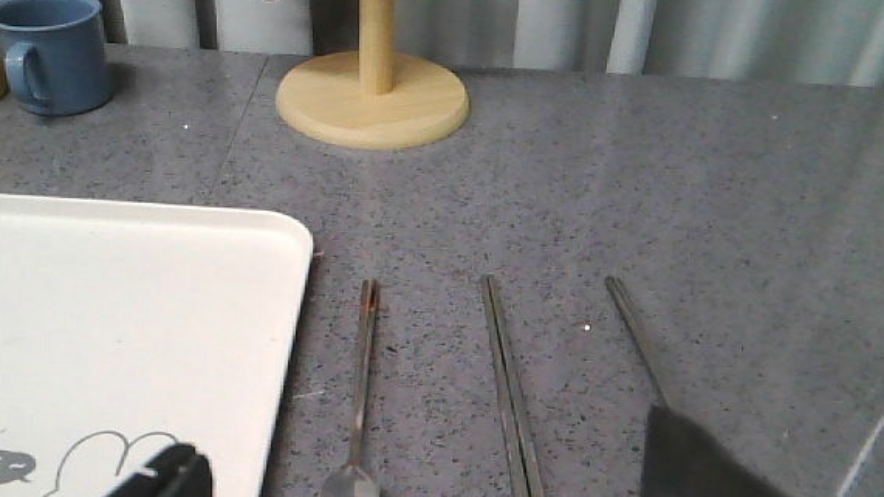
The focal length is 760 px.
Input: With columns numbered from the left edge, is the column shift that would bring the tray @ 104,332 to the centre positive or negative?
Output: Positive
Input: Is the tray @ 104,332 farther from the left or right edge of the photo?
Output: Right
